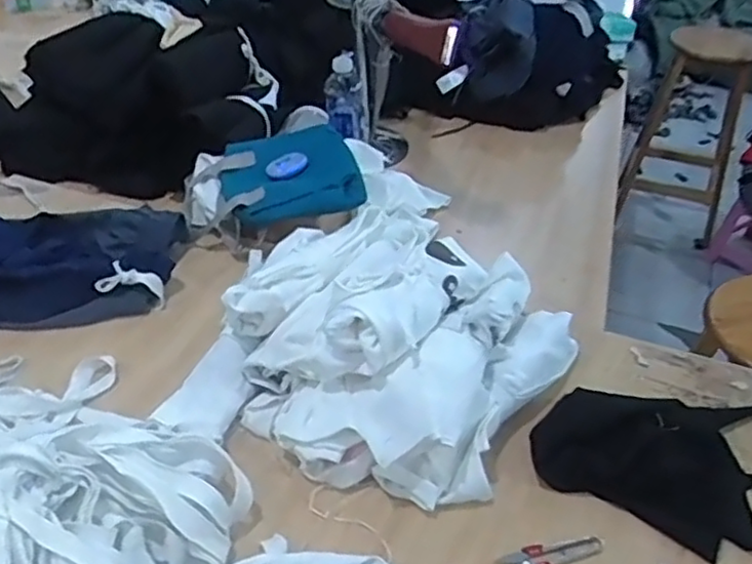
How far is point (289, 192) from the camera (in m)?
1.000
